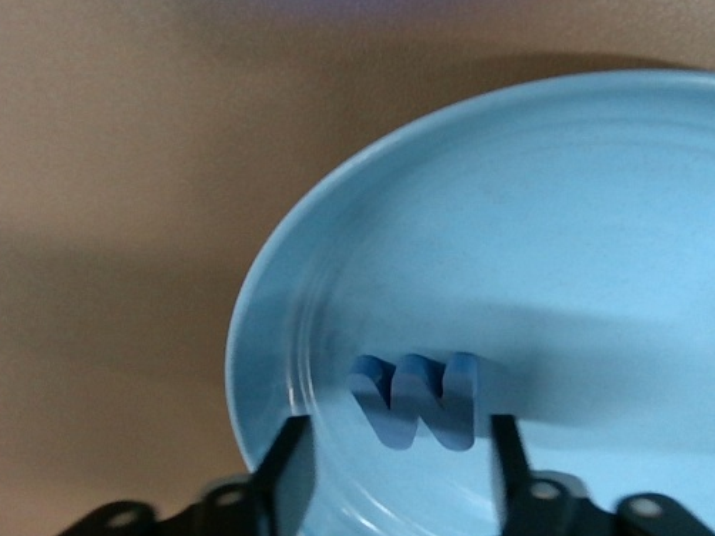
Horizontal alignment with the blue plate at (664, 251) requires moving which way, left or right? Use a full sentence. Aligning the TCP with the blue plate at (664, 251) requires a shift to the right.
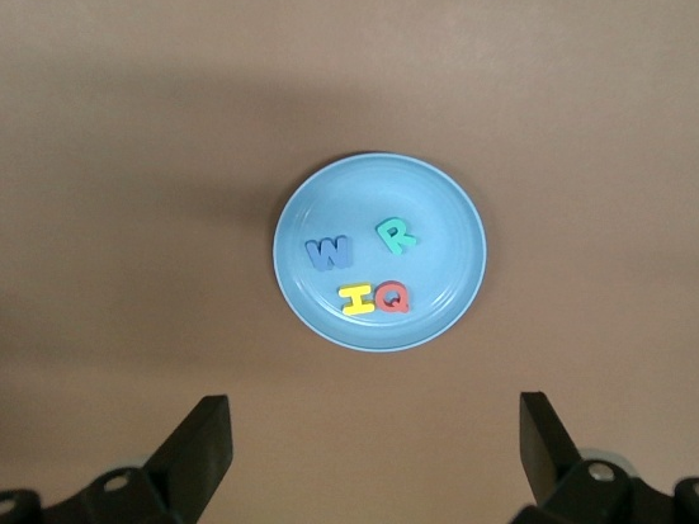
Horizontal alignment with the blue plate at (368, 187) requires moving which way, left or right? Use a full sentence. Aligning the TCP with the blue plate at (368, 187) requires a shift to the left.
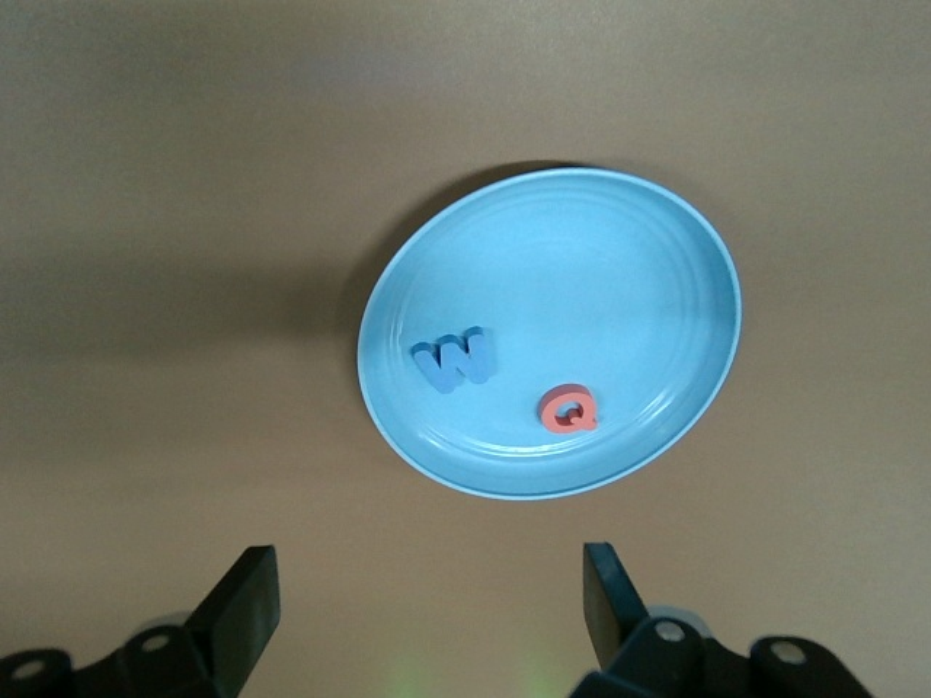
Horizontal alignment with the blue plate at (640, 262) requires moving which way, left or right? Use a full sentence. Aligning the TCP with the blue plate at (640, 262) requires a shift to the right.
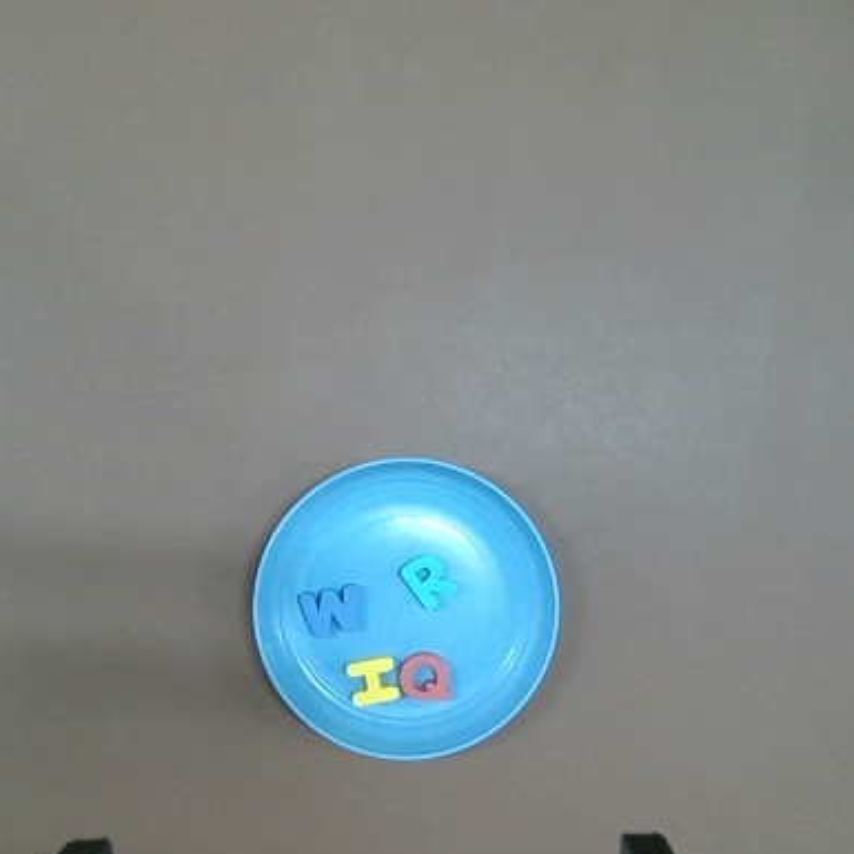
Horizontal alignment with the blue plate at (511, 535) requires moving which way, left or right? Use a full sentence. Aligning the TCP with the blue plate at (511, 535) requires a shift to the right.
